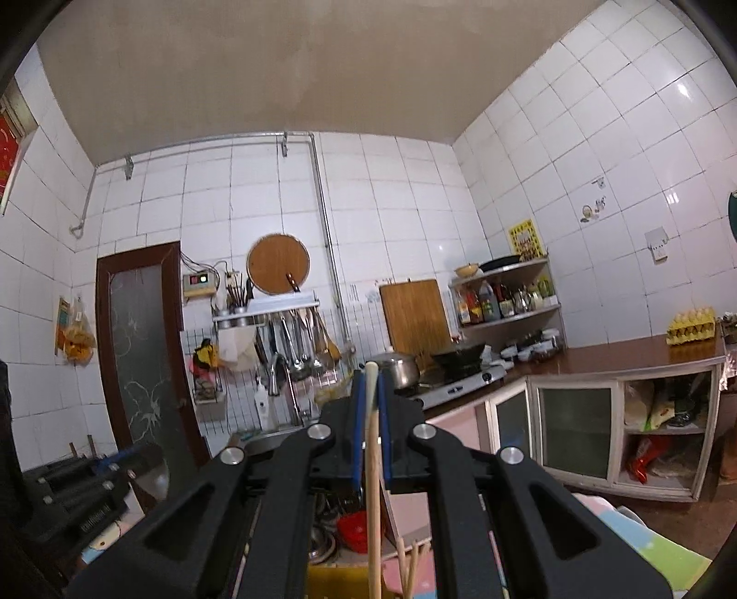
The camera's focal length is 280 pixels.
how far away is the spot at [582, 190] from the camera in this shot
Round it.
1.3 m

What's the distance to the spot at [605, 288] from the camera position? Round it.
1.3 m

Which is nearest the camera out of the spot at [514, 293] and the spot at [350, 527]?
The spot at [350, 527]

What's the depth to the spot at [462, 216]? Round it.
2.2 m

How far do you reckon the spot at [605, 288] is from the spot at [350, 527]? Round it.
1.9 m

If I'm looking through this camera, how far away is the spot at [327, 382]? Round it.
1.5 m

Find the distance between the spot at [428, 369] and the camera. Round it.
1.6 m

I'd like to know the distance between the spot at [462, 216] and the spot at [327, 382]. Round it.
1.7 m

